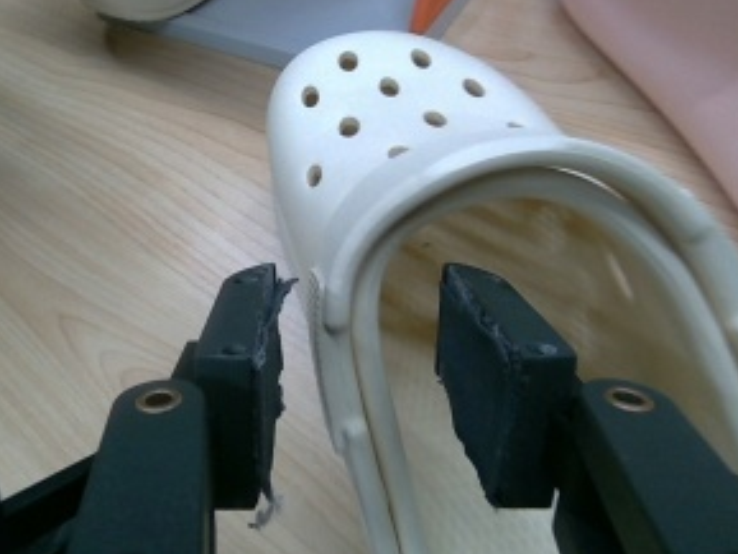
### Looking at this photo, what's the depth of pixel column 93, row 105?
It's 30.3 centimetres away.

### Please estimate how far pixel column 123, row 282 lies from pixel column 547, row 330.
roughly 20.4 centimetres

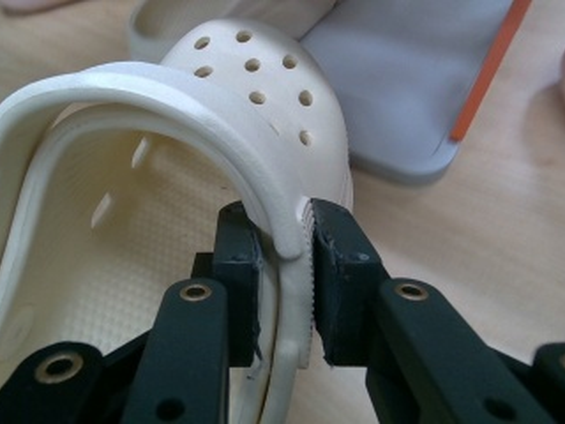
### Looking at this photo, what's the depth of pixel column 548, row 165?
It's 22.6 centimetres away.

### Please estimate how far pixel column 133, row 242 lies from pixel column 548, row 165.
roughly 22.6 centimetres

